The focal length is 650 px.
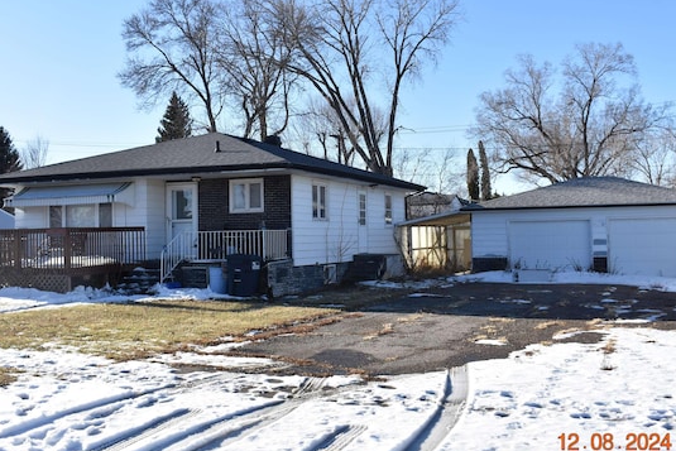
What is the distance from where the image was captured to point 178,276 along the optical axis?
55.7 feet

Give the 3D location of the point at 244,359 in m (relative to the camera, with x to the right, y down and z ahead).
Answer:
(-1.16, 1.66, 8.14)

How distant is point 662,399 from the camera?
5826mm

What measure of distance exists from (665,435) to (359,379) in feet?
9.91

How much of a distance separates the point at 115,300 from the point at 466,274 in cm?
1197

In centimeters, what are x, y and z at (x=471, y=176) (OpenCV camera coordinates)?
(1010, -372, 4916)

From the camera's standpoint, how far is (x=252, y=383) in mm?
6803

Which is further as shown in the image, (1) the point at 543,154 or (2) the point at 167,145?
(1) the point at 543,154

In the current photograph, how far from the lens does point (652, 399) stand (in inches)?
230

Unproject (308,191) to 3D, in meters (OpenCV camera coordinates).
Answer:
(-0.82, -0.96, 18.46)

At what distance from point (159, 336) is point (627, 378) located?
21.3 ft

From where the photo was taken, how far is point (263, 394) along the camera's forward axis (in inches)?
249

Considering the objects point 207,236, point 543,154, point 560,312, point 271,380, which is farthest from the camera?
point 543,154

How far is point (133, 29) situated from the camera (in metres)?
37.5

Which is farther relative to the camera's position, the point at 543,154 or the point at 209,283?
the point at 543,154

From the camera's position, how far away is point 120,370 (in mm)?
7410

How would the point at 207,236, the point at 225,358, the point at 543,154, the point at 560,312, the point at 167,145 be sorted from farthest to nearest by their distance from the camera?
the point at 543,154 > the point at 167,145 > the point at 207,236 > the point at 560,312 > the point at 225,358

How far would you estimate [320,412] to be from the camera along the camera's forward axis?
5.64 metres

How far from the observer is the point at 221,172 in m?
17.4

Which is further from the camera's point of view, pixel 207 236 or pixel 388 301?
pixel 207 236

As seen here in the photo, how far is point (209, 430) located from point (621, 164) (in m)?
44.7

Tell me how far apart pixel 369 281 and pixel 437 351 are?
12.0 metres

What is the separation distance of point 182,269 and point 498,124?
32990 mm
